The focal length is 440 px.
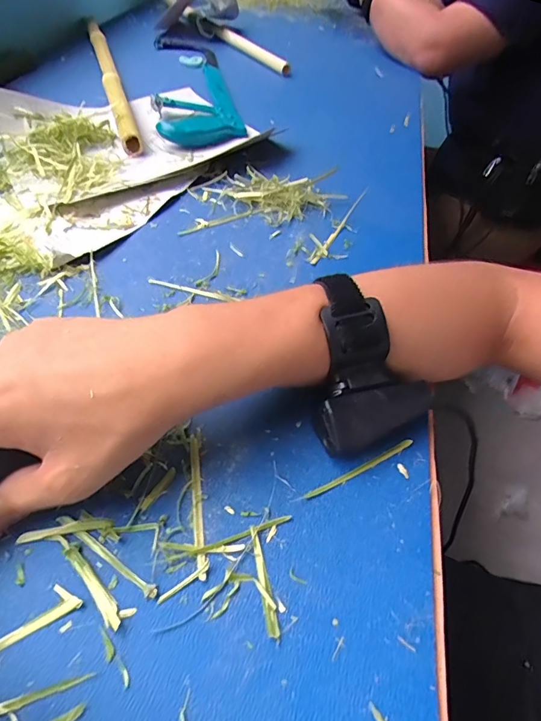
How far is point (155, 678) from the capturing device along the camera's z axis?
0.194 metres

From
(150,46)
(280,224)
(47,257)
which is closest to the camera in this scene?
(47,257)

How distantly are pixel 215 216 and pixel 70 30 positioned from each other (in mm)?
579

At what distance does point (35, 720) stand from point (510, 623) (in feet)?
1.446

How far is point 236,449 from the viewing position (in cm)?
27.1

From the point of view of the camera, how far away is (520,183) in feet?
2.969

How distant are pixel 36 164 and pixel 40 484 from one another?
1.215 ft

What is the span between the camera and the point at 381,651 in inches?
8.16

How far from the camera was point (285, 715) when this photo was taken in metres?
0.190

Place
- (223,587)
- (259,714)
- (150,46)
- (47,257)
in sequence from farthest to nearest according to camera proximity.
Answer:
1. (150,46)
2. (47,257)
3. (223,587)
4. (259,714)

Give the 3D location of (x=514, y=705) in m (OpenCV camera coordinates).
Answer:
(0.219, 0.311, 0.399)

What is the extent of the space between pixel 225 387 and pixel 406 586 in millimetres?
138

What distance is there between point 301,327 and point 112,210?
10.82 inches

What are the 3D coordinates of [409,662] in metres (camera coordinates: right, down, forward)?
(0.064, 0.139, 0.205)

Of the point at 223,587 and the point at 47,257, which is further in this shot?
the point at 47,257

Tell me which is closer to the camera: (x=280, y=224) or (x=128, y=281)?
(x=128, y=281)

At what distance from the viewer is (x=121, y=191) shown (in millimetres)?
438

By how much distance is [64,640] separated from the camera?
0.662 ft

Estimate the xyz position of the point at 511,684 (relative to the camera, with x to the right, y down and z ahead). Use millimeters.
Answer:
(220, 296, 406)

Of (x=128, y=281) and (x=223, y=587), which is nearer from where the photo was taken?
(x=223, y=587)

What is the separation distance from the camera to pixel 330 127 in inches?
29.13

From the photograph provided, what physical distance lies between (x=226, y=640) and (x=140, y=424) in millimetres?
108

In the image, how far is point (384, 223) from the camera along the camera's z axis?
24.61 inches
